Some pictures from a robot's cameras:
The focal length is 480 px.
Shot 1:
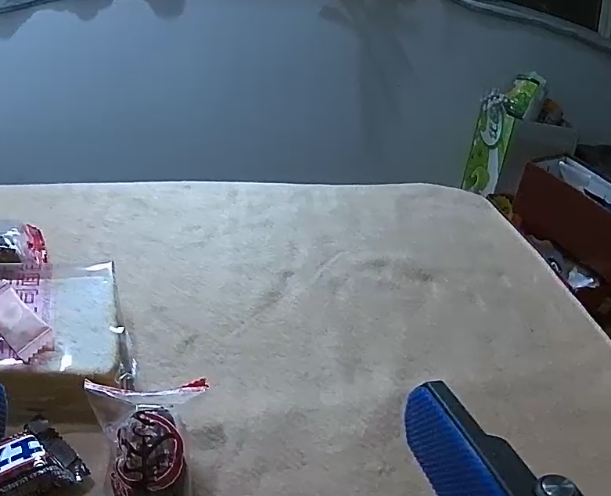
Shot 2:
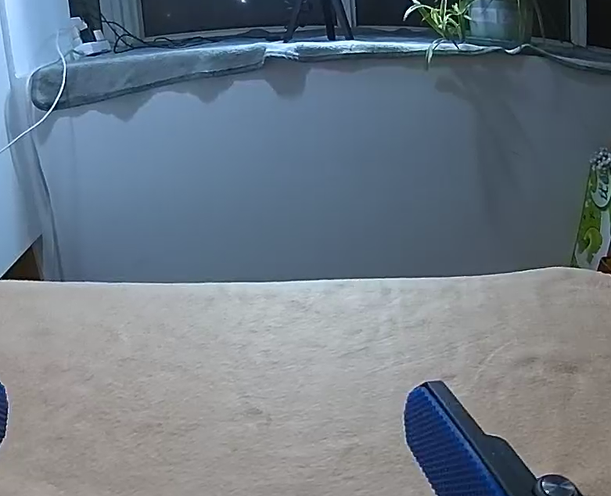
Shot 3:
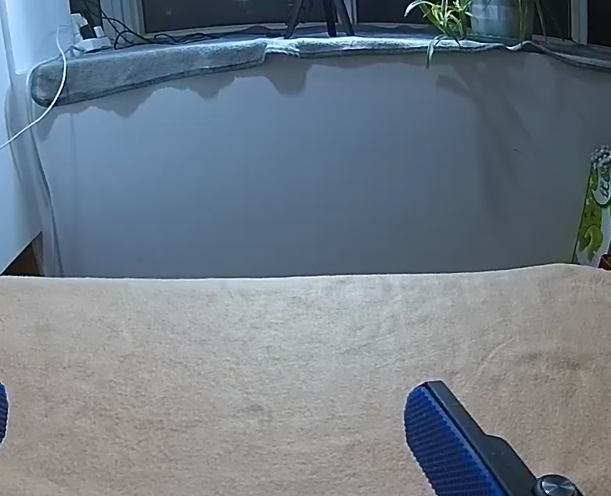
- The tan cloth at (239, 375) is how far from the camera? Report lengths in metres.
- I'd estimate 0.332 meters.
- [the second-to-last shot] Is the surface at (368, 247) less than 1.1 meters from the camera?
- Yes
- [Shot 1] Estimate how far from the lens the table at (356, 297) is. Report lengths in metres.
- About 0.327 meters from the camera.
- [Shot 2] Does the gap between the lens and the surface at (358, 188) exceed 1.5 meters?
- No
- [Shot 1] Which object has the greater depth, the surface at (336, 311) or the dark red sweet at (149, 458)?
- I think the surface at (336, 311).
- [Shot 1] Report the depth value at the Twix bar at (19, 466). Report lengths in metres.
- Approximately 0.160 meters.
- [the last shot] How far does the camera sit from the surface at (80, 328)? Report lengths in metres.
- 0.369 meters.
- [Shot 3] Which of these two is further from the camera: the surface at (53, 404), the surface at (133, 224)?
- The farther one is the surface at (133, 224).
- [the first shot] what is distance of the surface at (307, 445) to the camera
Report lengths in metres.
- It's 0.222 meters away.
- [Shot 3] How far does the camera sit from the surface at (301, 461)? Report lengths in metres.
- The depth is 0.264 meters.
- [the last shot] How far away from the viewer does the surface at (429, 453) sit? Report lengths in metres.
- I'd say 0.100 meters.
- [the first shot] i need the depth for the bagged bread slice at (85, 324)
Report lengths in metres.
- About 0.222 meters.
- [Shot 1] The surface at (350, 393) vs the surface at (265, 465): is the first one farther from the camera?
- Yes
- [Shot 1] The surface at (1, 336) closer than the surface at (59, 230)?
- Yes
